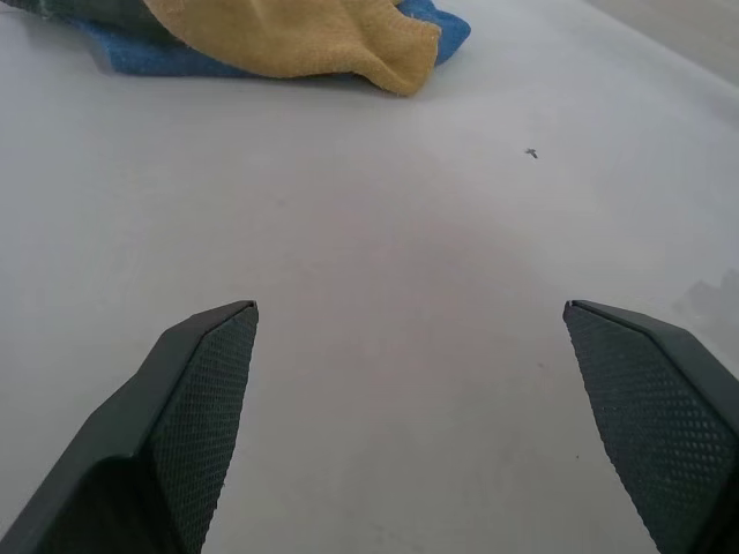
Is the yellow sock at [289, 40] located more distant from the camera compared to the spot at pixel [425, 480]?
yes
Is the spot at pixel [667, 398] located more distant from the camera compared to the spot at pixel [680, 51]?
no
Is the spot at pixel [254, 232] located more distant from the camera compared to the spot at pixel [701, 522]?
yes
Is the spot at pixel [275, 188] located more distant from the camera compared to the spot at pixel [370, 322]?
yes
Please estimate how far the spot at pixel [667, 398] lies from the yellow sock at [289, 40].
10.0 inches
